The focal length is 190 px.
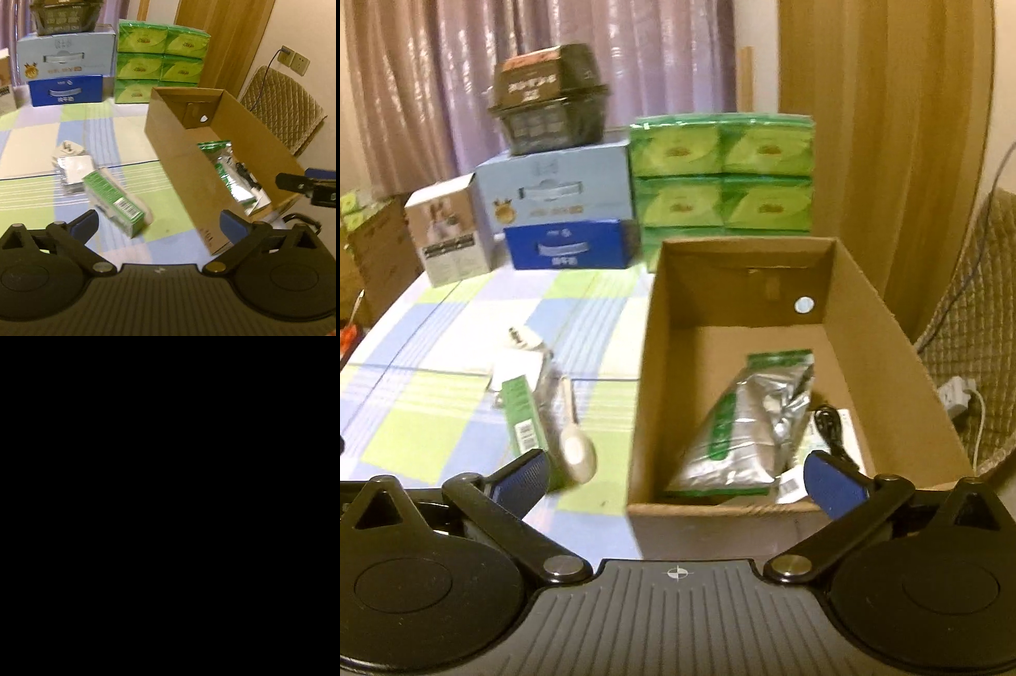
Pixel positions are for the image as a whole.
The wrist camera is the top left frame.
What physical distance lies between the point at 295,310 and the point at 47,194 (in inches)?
14.64

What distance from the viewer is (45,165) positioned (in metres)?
0.344

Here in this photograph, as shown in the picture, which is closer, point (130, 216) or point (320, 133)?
point (130, 216)

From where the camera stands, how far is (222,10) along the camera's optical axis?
0.598m

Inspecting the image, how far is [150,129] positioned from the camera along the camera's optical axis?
1.424 ft

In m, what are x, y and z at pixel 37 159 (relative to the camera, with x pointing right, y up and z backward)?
(-0.274, 0.019, -0.347)

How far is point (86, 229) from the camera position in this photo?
112 mm

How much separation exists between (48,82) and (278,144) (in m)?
0.570

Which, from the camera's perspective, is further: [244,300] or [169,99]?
[169,99]

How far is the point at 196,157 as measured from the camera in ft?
0.955

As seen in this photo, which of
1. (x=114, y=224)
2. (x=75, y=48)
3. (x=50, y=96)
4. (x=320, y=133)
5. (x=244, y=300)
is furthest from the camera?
(x=320, y=133)

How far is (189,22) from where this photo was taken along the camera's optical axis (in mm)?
602

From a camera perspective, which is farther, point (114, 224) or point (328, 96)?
point (328, 96)

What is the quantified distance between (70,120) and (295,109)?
789 millimetres

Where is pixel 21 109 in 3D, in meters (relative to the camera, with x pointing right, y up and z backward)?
(-0.420, 0.169, -0.428)

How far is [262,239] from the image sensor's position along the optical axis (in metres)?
0.080

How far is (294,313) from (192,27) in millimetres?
840

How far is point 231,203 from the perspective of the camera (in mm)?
240

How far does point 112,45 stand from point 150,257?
482mm

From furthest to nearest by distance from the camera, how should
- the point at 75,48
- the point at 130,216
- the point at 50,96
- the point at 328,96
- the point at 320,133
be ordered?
the point at 320,133 → the point at 328,96 → the point at 50,96 → the point at 75,48 → the point at 130,216

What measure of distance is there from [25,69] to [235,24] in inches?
33.01

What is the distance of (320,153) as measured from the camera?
623 mm

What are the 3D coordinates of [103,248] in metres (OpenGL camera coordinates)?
(-0.100, -0.125, -0.276)
